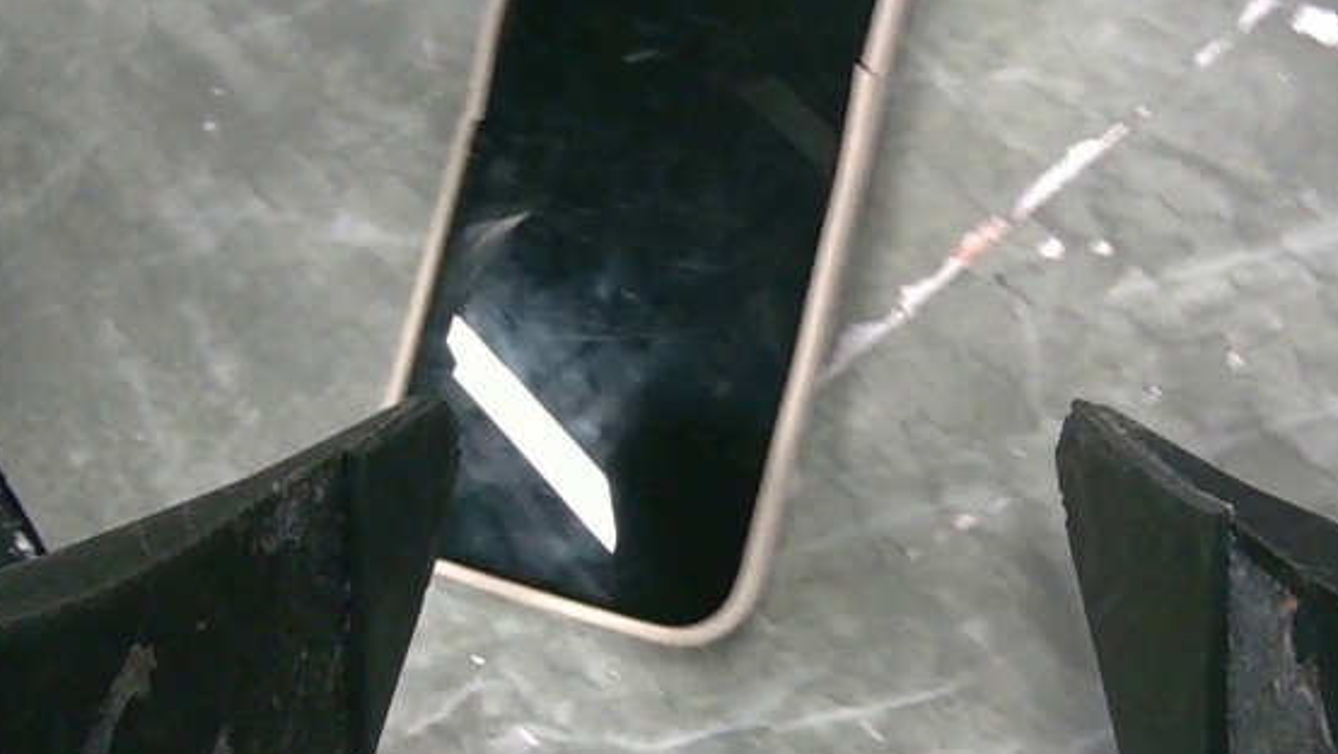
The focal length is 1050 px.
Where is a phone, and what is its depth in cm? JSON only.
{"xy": [682, 209], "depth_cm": 18.6}
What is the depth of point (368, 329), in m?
0.207
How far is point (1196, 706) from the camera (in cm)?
9.9
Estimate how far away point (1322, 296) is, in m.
0.177
